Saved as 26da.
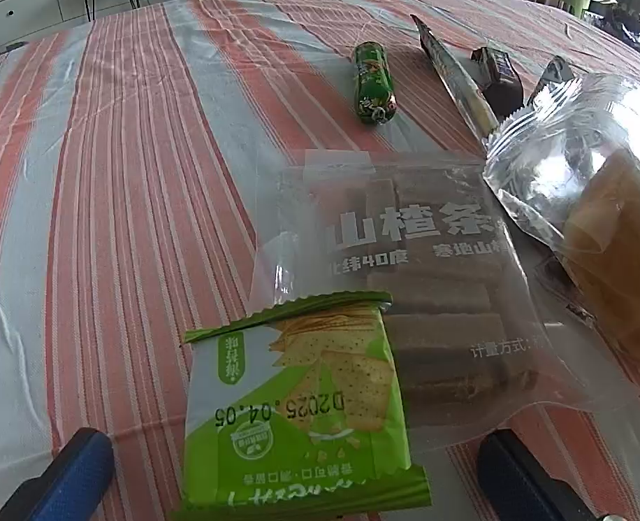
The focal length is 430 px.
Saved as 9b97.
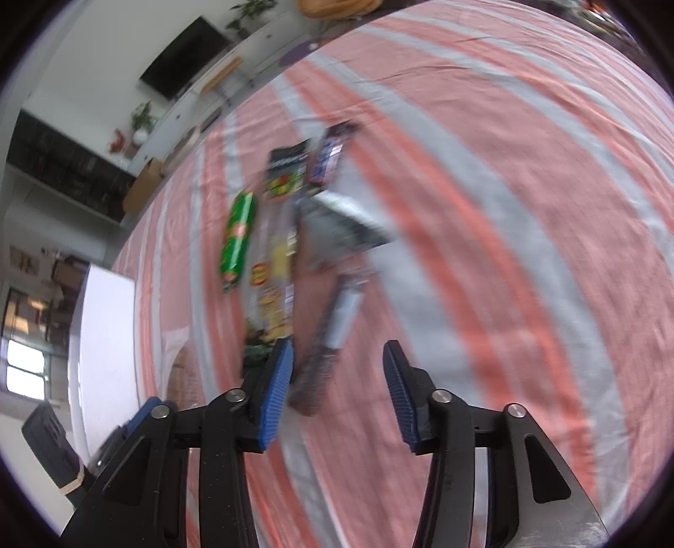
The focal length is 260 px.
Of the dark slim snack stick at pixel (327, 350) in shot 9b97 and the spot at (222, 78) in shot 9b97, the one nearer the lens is the dark slim snack stick at pixel (327, 350) in shot 9b97.
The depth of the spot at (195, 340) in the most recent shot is 0.227 meters.
